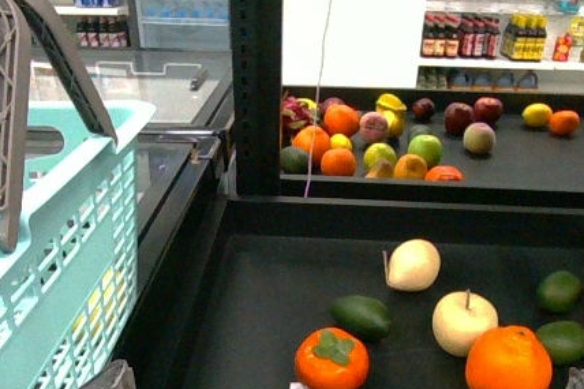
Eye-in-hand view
Input: How wide is the orange persimmon at pixel (332, 363), for grasping purposes? Roughly is fine.
Output: Approximately 8 cm.
Input: Which is at a greater distance from the camera, the orange persimmon at pixel (332, 363) or the teal basket at pixel (2, 279)?
Output: The farther one is the orange persimmon.
Input: Measure how far the orange persimmon at pixel (332, 363) and the teal basket at pixel (2, 279) are from each other. Roughly is fine.
Output: About 43 cm.
